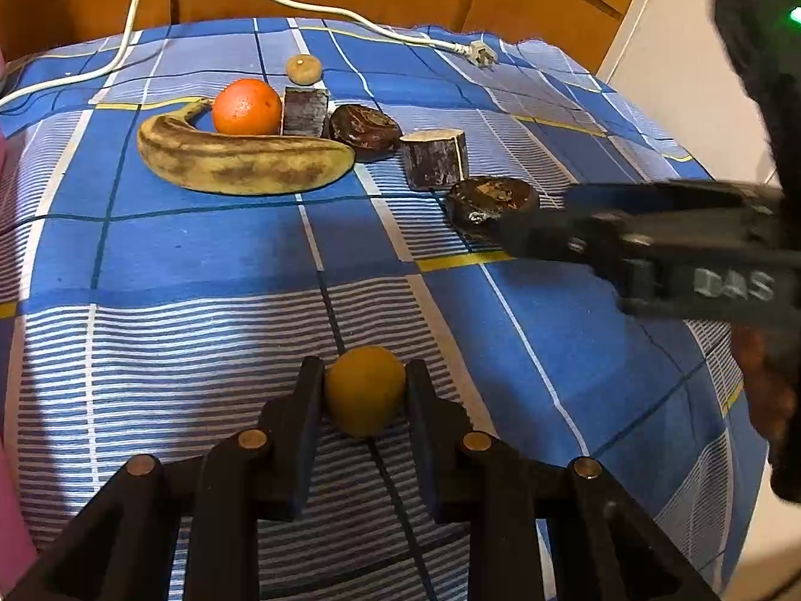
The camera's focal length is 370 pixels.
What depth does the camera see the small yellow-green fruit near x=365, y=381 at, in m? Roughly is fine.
0.11m

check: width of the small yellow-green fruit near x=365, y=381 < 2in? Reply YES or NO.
YES

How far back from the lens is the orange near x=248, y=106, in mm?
174mm

